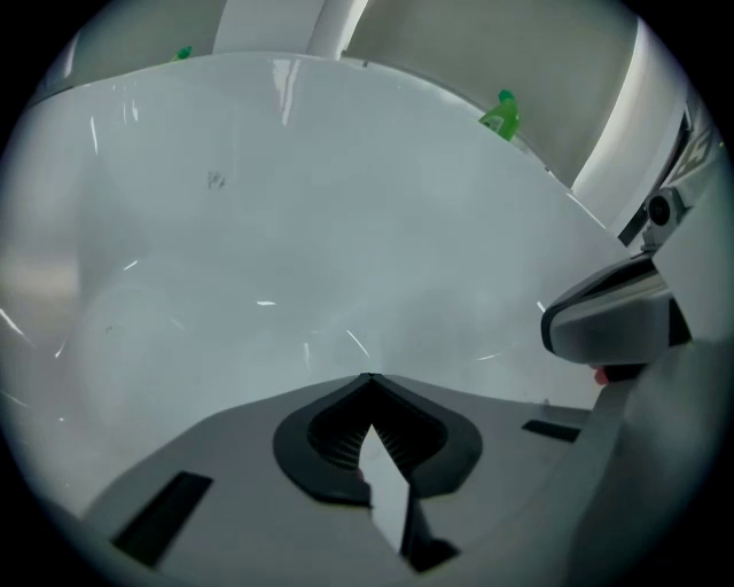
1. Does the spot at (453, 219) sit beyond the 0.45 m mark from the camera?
no
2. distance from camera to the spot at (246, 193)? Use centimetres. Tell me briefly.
The depth of the spot at (246, 193) is 22 cm.
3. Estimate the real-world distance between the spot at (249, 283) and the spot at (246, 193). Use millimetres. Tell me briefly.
The distance separating the spot at (249, 283) and the spot at (246, 193) is roughly 153 mm.
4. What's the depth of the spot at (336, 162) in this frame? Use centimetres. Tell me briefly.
In camera coordinates, the spot at (336, 162) has a depth of 19 cm.
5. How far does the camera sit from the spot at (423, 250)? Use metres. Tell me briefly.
Along the camera's viewing axis, the spot at (423, 250) is 0.24 m out.
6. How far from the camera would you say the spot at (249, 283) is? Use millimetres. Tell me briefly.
The spot at (249, 283) appears at a camera distance of 274 mm.
